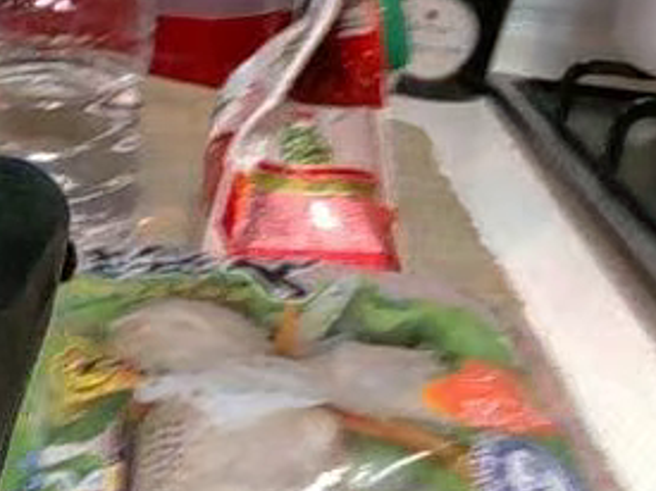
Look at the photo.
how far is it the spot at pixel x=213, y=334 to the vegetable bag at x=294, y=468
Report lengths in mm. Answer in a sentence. Measured point to point, the spot at pixel x=213, y=334 and the vegetable bag at x=294, y=468 are 50 mm apart.
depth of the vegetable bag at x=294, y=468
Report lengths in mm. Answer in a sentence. From where the picture was taken, the vegetable bag at x=294, y=468 is about 174 mm away.
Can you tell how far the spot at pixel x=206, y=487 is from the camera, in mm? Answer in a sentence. The range from the camera to the spot at pixel x=206, y=487 is 171 mm.
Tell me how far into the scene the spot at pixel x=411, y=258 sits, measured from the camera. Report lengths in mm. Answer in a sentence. In camera coordinates, the spot at pixel x=411, y=258 has a depth of 337 mm.
